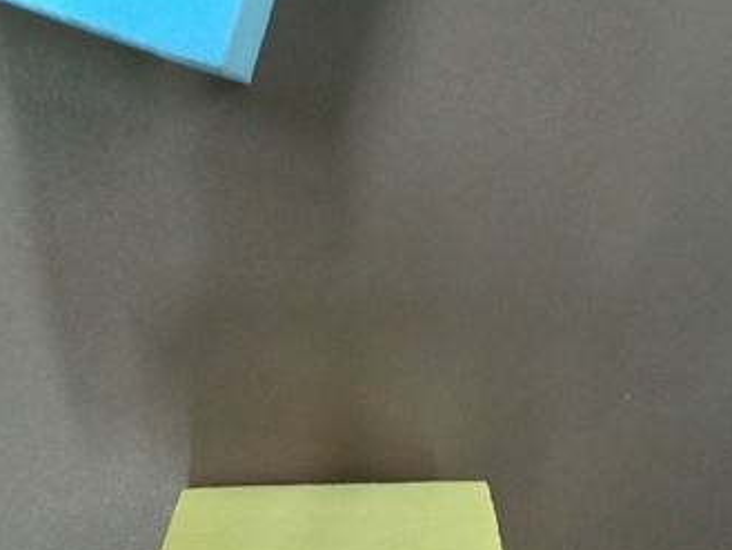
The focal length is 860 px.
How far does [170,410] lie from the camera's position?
0.566 ft

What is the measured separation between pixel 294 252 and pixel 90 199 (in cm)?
3.9

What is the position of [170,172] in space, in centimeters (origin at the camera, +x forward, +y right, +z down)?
(16.4, -3.7, -1.9)

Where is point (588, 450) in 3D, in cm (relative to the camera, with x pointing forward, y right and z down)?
(18.0, 4.8, 3.8)

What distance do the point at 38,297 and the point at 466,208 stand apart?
84 mm

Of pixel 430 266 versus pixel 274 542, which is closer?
pixel 274 542

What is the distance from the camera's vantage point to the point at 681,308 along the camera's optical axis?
0.176 metres

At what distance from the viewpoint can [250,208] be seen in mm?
166

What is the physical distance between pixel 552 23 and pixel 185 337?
3.64 inches

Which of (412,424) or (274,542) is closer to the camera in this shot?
(274,542)

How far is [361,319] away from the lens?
17.2 centimetres

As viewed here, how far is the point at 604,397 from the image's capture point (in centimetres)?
17.9

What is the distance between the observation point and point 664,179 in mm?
171

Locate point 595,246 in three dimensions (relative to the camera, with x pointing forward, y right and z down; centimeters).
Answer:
(17.2, 4.6, -0.6)

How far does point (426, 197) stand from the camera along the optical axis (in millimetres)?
168

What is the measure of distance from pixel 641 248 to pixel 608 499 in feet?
0.181

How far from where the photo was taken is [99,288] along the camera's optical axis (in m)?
0.167

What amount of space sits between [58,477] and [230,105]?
82mm

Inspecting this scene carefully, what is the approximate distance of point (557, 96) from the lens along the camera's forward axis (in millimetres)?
167

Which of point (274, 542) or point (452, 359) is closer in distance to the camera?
point (274, 542)
